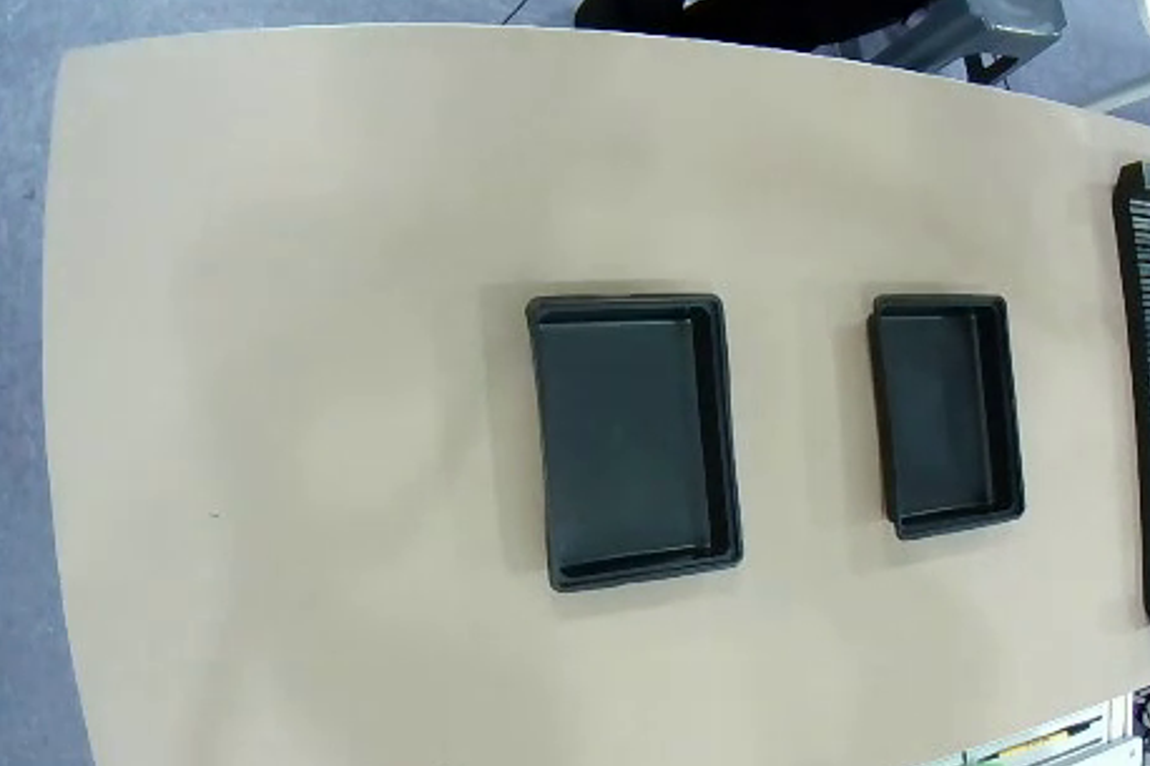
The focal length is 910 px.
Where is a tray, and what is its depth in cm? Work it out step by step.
Pixel: (641, 488)
Endpoints: (624, 298), (646, 579)
Span in pixels = sqrt((646 - 624)**2 + (579 - 298)**2) = 282 px
Real span ~ 18.8 cm
Distance from the camera = focal length * real span / span in pixels = 910 * 18.8 / 282 = 60.7 cm
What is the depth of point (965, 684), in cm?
76.2
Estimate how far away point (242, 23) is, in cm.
119.8
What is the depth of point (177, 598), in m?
0.500
